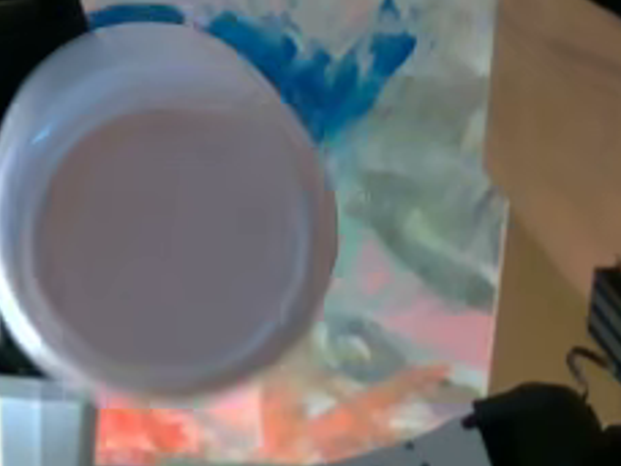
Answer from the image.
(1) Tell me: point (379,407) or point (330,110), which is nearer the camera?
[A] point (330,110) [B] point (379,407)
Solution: [A] point (330,110)
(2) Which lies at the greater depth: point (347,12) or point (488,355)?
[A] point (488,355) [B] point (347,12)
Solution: [A] point (488,355)
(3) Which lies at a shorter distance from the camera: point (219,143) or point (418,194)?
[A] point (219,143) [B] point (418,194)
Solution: [A] point (219,143)
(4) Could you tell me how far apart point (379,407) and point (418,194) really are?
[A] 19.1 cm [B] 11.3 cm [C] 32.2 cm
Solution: [C] 32.2 cm
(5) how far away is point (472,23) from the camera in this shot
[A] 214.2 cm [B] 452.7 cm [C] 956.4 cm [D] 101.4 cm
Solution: [D] 101.4 cm
